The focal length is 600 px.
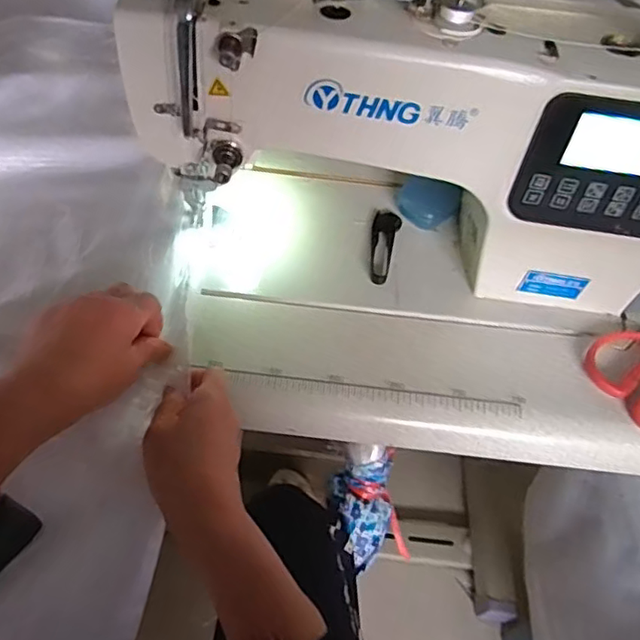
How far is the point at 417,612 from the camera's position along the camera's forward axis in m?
1.051

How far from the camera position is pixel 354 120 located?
1.428 feet

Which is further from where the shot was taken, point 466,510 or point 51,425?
point 466,510

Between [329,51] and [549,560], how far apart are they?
2.562ft

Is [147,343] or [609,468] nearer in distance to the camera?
[147,343]

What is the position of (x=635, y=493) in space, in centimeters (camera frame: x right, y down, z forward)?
(36.8, 20.2, 72.7)

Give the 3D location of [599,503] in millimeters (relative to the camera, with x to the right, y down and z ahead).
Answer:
(354, 232, 788)

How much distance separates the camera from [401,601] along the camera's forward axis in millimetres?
1054

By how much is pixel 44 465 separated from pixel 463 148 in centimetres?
38.0

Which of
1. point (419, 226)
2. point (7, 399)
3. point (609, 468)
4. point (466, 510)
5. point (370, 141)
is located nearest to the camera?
point (7, 399)

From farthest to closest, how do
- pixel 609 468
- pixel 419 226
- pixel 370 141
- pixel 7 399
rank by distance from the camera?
pixel 419 226 > pixel 609 468 > pixel 370 141 > pixel 7 399

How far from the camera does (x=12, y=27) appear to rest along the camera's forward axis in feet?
2.303

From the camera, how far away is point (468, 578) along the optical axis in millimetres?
1140

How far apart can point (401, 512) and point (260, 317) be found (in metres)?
0.826

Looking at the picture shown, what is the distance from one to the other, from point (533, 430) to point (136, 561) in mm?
323

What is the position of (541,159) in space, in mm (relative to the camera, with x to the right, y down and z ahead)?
(160, -117, 437)

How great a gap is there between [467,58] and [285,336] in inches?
10.35

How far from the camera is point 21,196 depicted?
0.577 m

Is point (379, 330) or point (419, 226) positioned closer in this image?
point (379, 330)

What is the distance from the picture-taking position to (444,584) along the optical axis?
108.8 centimetres

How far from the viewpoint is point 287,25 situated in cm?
39.4

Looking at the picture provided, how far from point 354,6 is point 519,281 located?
28.1 centimetres

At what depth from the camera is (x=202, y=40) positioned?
1.306 ft
